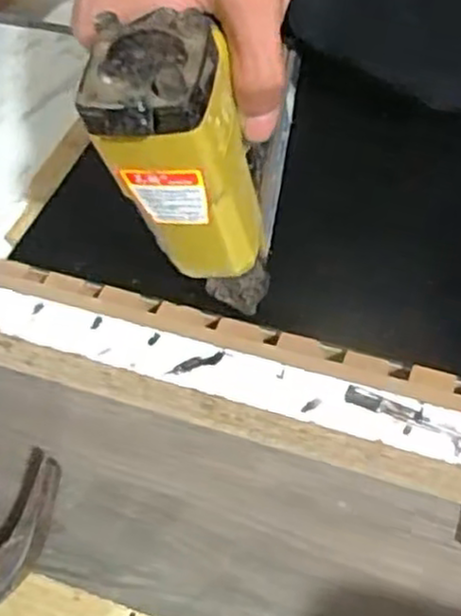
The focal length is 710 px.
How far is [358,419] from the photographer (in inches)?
11.89

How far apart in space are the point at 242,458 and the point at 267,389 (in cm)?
4.7

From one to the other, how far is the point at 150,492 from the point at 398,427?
0.408 ft

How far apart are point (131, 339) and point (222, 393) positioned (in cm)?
5.4

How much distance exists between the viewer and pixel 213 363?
32.8cm

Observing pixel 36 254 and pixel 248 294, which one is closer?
pixel 248 294

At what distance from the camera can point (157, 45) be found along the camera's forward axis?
0.227 m

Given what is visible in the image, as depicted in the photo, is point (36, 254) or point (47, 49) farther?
point (47, 49)

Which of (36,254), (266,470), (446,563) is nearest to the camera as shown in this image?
(446,563)

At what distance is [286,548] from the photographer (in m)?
0.319

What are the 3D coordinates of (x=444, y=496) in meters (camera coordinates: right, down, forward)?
(0.100, 0.088, 0.320)

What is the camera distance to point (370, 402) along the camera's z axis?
0.305 m

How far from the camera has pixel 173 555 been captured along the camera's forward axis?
0.325m

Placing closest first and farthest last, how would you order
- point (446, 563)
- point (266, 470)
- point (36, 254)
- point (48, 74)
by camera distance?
point (446, 563) → point (266, 470) → point (36, 254) → point (48, 74)

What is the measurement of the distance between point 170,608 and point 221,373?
10.5cm

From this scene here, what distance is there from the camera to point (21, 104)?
19.97 inches

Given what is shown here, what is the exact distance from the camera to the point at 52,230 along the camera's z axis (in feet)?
1.344

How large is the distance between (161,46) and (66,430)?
0.214 metres

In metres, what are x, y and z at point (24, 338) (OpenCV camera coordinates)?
(-0.096, 0.015, 0.356)

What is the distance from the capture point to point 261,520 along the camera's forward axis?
32.7 centimetres

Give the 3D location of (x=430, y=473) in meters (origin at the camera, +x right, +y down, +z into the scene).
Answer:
(0.089, 0.073, 0.302)

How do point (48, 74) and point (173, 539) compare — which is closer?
point (173, 539)

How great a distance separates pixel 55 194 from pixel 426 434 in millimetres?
251
